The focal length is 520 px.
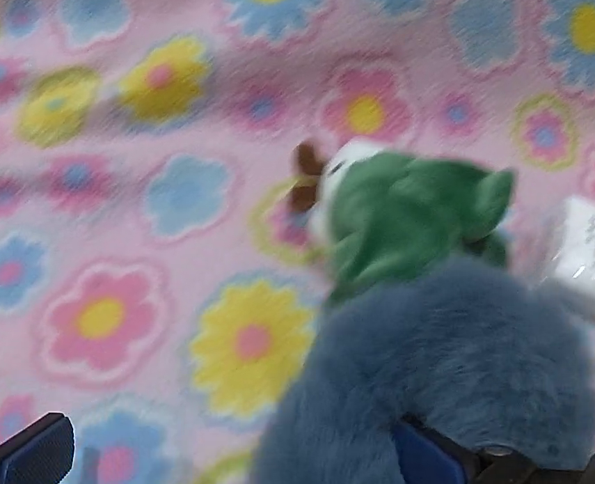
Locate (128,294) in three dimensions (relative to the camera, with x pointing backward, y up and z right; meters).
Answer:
(-0.226, -0.023, -0.077)

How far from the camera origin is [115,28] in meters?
0.29

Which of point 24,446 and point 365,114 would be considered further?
point 365,114

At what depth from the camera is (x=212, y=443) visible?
0.18 meters

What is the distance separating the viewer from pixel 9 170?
25.2 cm

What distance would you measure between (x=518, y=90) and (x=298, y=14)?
13.6 centimetres

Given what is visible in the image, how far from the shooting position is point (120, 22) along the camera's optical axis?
29.3 centimetres

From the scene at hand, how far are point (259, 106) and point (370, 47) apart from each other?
72 mm

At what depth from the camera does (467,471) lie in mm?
96

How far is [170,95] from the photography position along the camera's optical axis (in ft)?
0.91

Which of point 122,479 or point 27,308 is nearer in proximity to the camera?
point 122,479

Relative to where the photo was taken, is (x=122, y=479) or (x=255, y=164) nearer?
(x=122, y=479)

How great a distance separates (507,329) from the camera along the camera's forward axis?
0.14 m

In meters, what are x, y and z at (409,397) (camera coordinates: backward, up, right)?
(-0.134, -0.041, 0.031)

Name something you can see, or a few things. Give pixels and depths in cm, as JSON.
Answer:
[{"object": "green plush toy", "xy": [408, 221], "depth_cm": 17.9}, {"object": "flowered blanket", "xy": [102, 137], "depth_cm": 28.1}]

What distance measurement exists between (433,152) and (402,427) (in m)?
0.19

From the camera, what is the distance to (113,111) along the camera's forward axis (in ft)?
0.91

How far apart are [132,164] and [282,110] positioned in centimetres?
9.0
